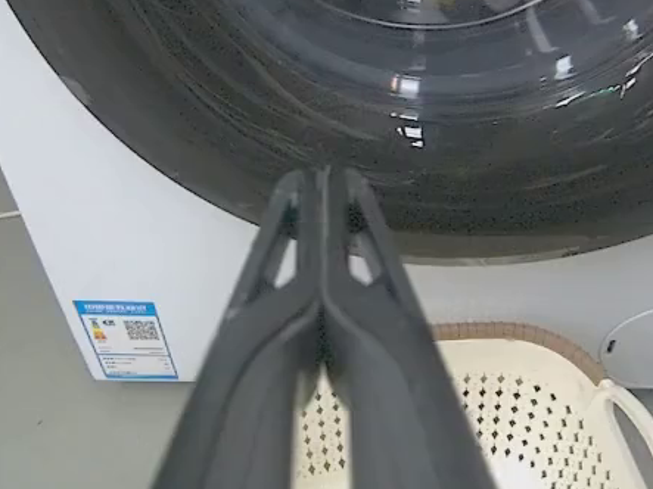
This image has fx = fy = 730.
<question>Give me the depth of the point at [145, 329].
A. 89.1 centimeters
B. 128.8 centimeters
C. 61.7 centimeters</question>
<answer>C</answer>
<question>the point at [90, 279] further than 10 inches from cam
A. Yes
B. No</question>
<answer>A</answer>
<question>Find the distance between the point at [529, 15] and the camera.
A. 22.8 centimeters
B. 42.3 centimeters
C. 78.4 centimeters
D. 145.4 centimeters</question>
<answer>B</answer>
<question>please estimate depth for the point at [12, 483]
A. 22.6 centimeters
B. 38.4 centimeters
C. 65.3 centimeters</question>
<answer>C</answer>
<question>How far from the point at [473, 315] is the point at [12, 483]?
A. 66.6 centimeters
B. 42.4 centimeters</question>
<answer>B</answer>
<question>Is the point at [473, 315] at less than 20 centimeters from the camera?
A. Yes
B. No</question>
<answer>B</answer>
